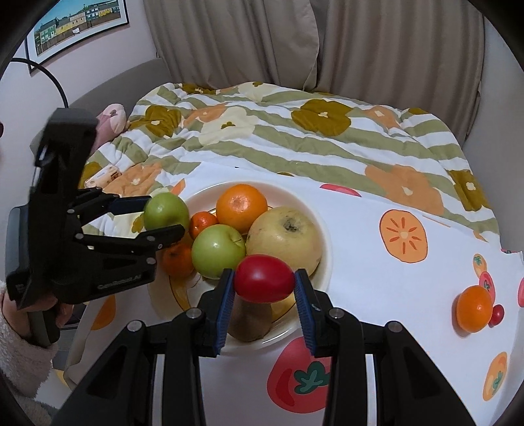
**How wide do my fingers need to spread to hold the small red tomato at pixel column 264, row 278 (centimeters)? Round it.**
3

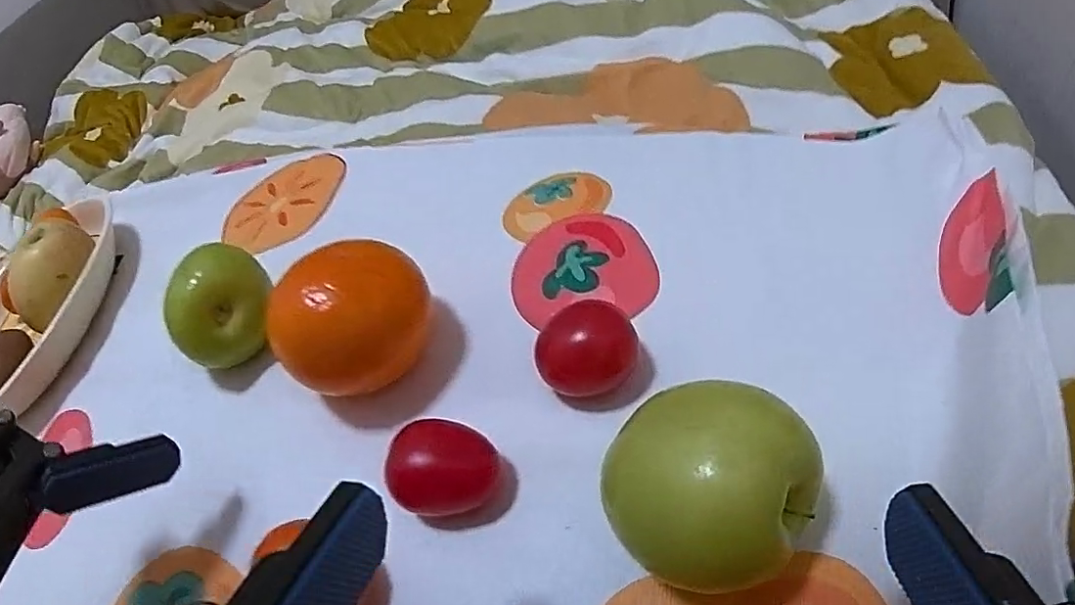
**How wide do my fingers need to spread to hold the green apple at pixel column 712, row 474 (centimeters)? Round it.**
5

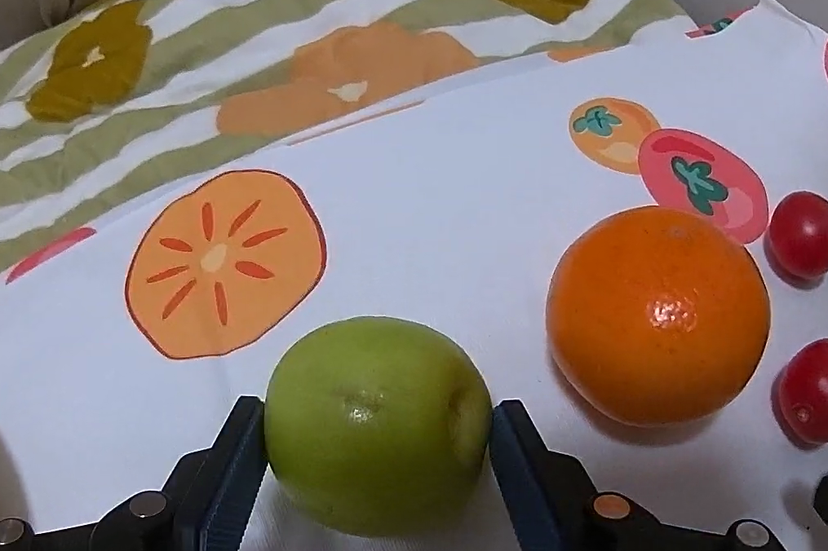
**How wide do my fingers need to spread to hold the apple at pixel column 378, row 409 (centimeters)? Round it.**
5

